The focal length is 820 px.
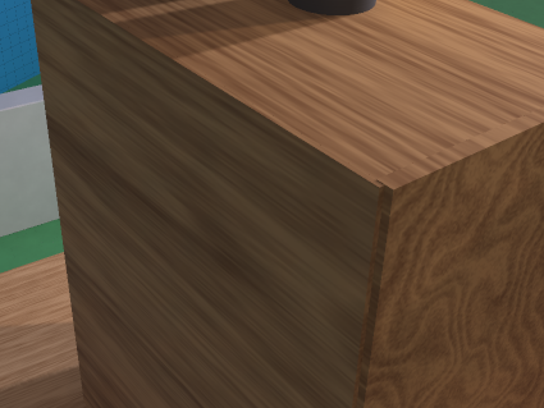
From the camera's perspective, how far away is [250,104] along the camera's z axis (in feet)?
1.501

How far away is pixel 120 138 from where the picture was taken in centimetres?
60.4

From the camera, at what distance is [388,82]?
0.488m

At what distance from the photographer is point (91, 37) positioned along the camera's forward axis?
587mm

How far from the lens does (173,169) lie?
1.814 ft

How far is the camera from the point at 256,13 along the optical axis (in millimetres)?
575

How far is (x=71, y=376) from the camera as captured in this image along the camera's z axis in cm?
94.0
